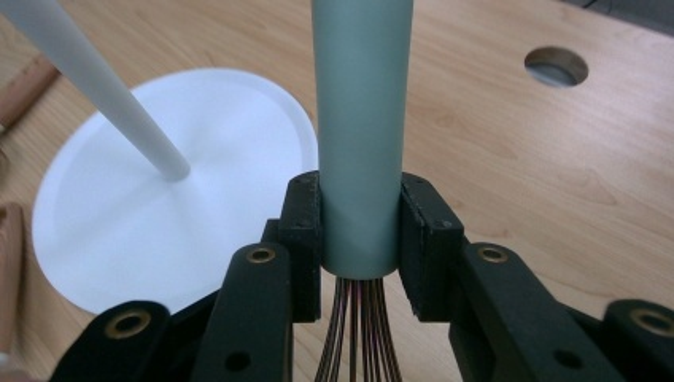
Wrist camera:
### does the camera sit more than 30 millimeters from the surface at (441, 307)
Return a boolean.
true

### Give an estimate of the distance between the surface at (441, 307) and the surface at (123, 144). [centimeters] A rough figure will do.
about 28 centimeters

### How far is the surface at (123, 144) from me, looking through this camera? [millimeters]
about 270 millimeters

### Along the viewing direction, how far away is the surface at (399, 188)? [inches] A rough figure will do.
about 4 inches

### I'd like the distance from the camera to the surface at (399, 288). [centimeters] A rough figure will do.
about 21 centimeters

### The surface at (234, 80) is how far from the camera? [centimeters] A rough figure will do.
about 29 centimeters

